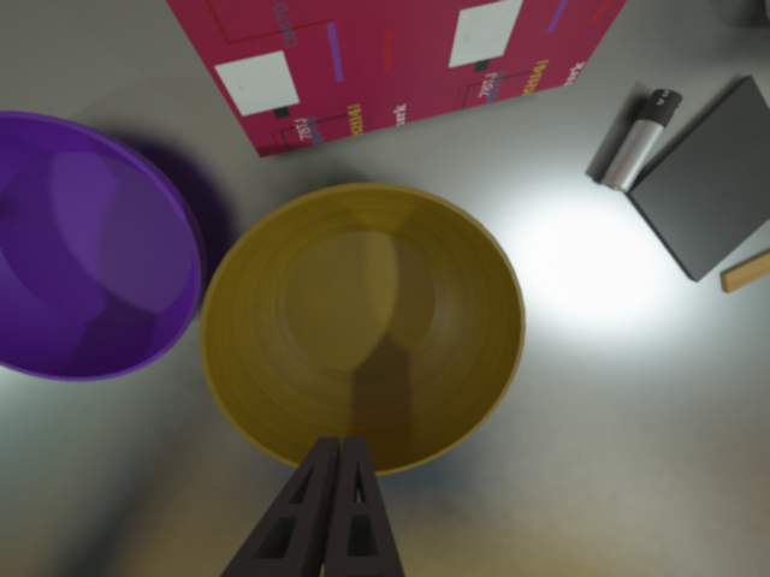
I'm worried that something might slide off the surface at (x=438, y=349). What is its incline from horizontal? 49 degrees.
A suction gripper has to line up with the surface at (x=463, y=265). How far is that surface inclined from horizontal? 57 degrees.
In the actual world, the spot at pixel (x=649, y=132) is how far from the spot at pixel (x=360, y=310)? 0.176 m.
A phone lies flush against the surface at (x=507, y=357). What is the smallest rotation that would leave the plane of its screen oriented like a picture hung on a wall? 6 degrees.
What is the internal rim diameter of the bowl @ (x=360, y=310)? 0.137 m.
